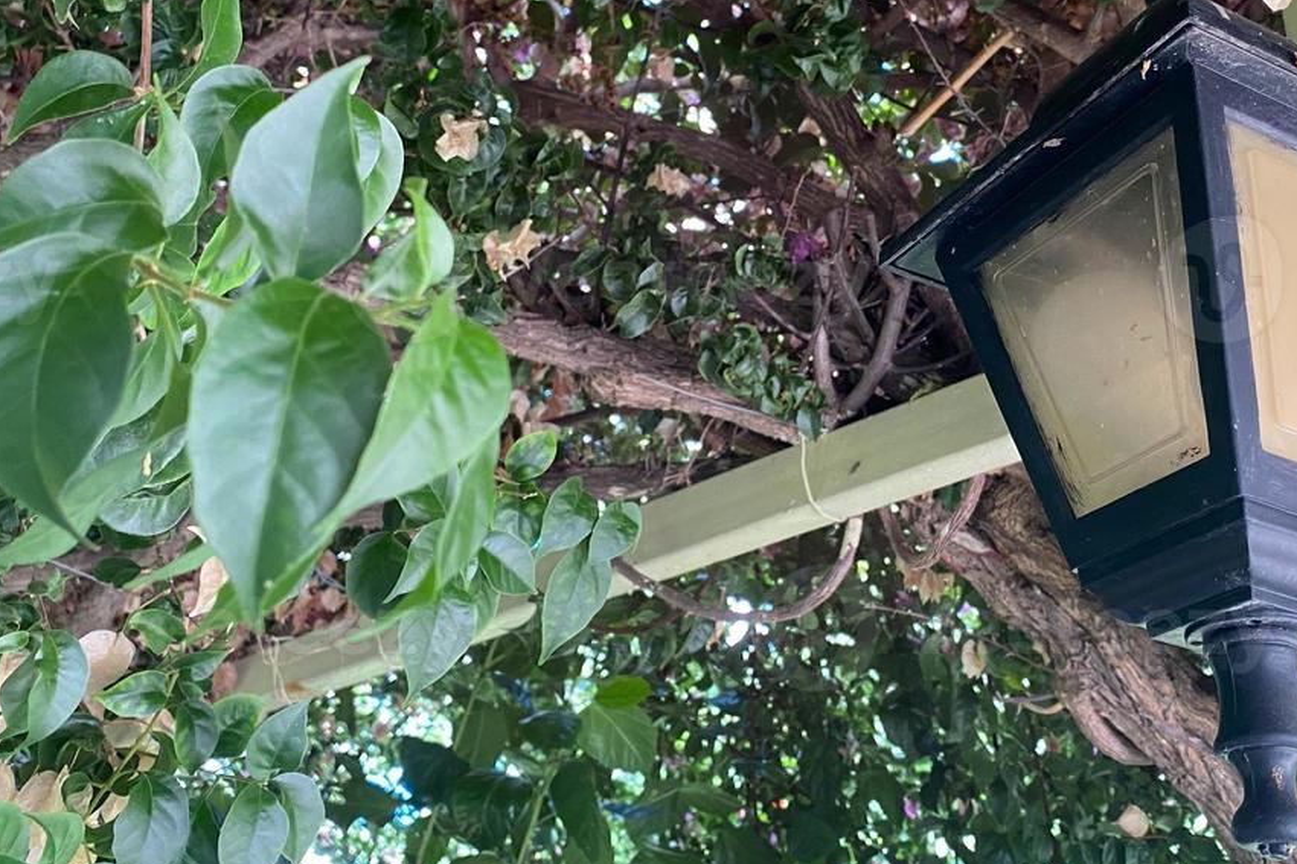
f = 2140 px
<question>So which is further, the lamp glass pane at (x=1108, y=329) or the green leaf at (x=279, y=430)?</question>
<answer>The lamp glass pane.</answer>
